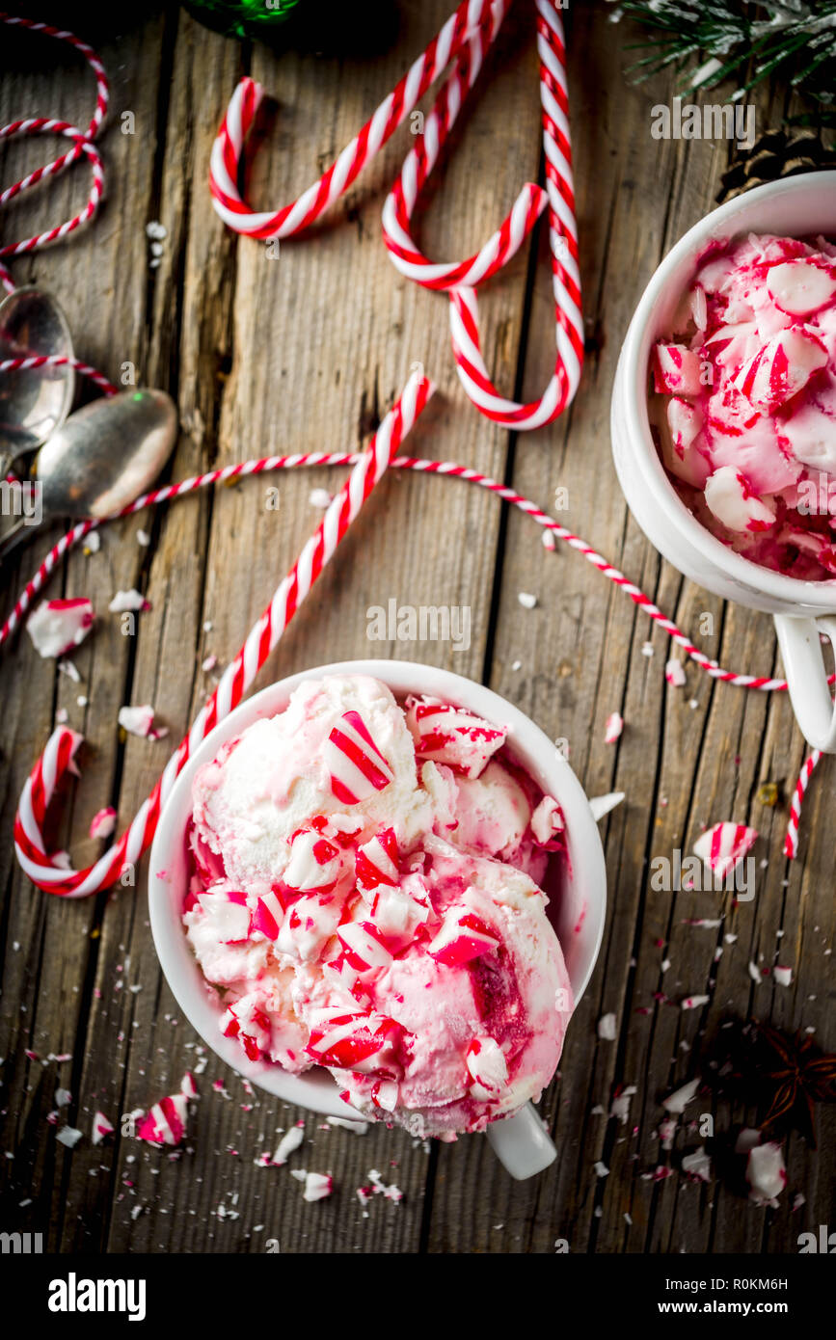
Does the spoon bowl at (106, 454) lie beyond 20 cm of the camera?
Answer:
yes
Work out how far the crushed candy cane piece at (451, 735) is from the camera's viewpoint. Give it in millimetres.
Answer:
Around 262 mm.
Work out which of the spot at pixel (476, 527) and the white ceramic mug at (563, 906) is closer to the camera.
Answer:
The white ceramic mug at (563, 906) is in front.
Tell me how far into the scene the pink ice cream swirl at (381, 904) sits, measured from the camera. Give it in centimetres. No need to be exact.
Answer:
The camera is 24 cm from the pink ice cream swirl at (381, 904).
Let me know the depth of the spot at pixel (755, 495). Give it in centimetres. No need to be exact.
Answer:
It's 25 cm away.
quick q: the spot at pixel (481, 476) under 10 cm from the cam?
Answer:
no
